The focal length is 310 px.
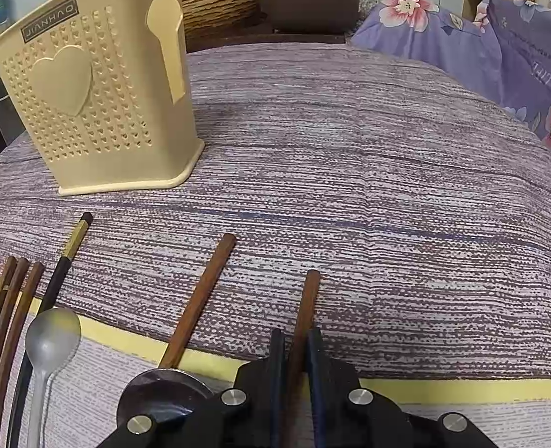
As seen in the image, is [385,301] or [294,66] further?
[294,66]

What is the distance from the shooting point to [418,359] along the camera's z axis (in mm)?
110

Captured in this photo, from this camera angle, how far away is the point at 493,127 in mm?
255

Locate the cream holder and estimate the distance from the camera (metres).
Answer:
(104, 104), 0.162 metres

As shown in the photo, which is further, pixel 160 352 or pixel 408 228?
pixel 408 228

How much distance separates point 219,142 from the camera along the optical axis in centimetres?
24.5

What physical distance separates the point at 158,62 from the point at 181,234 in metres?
0.10

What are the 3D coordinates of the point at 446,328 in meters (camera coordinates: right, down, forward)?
(0.078, 0.046, 0.118)

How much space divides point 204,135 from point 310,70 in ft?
0.65

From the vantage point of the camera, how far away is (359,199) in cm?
18.4

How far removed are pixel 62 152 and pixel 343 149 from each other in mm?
218

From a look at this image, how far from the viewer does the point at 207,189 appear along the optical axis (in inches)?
7.94

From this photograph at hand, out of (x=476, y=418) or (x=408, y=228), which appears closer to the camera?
(x=476, y=418)

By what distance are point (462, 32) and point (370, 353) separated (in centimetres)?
77.4

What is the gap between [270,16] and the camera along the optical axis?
0.60 m

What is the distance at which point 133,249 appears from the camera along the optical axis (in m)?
0.17

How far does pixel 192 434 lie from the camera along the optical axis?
56 mm

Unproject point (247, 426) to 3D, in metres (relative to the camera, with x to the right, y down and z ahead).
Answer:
(-0.008, 0.050, 0.064)
